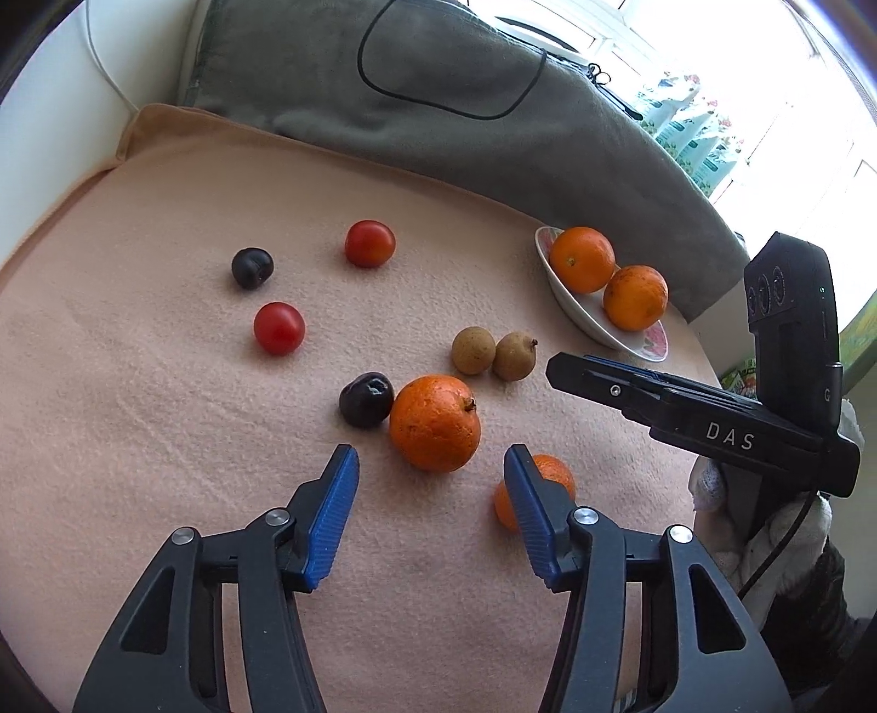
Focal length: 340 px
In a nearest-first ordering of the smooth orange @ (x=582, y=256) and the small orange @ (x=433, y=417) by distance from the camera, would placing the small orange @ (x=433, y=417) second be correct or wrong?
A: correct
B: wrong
B
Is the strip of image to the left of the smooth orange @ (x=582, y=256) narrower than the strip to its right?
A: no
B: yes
A
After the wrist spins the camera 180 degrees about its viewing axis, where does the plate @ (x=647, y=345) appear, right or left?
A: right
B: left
B
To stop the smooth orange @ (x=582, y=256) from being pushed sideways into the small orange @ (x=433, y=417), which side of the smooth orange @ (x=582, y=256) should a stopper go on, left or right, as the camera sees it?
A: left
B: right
A
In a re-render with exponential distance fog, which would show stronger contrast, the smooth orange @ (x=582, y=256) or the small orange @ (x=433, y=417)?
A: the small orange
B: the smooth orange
A
